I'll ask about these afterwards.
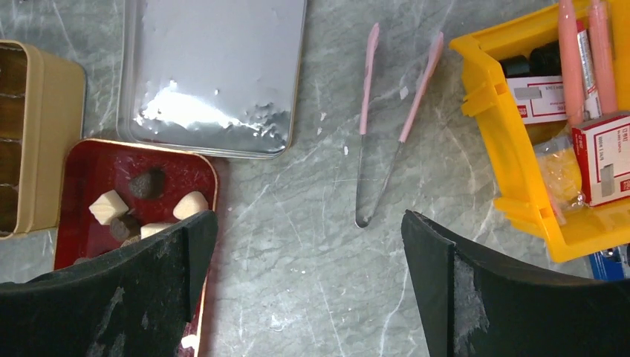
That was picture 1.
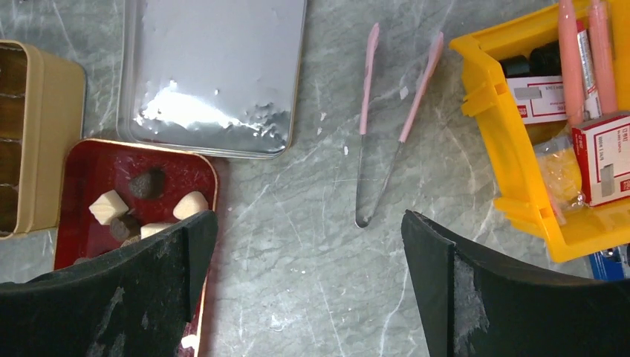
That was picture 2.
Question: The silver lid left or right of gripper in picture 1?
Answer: Left.

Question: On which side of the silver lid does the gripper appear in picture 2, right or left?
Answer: Right.

